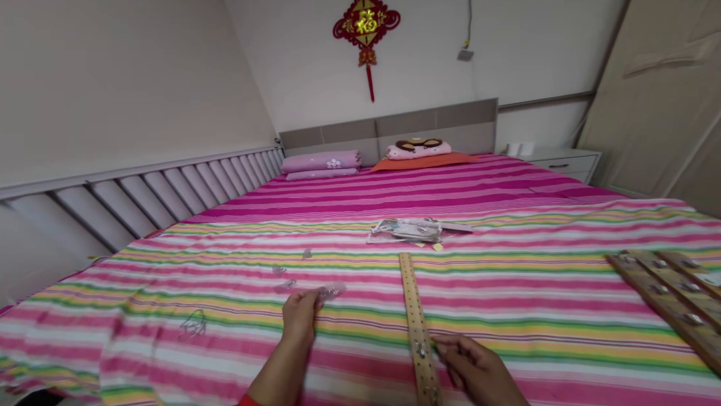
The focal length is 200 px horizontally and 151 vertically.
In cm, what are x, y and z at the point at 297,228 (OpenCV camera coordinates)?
(-27.4, 14.5, 86.8)

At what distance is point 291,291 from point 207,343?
20.0 cm

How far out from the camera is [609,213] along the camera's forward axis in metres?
0.715

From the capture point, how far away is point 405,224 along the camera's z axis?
71.2 cm

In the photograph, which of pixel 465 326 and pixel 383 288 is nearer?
pixel 465 326

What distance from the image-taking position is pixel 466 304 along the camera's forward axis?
44.2 centimetres

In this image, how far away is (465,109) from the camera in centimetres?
183.3

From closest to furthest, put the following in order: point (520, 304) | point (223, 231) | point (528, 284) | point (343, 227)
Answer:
point (520, 304) → point (528, 284) → point (343, 227) → point (223, 231)

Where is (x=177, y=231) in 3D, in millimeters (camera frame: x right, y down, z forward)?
(-917, 191, 959)

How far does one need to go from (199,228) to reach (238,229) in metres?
0.245

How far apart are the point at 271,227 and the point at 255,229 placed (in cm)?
7.3

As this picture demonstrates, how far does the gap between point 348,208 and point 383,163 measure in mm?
875

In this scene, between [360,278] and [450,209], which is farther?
[450,209]

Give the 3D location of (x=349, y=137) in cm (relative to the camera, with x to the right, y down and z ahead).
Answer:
(-12.1, -86.4, 201.9)

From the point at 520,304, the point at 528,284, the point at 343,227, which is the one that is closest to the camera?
the point at 520,304

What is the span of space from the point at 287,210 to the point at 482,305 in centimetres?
94.4

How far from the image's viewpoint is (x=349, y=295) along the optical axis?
1.577 ft

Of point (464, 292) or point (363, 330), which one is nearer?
point (363, 330)

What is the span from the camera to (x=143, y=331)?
441mm

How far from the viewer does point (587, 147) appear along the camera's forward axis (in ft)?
6.657

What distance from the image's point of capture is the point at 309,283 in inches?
21.21

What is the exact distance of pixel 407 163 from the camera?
1.645m

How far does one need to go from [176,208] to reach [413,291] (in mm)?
1423
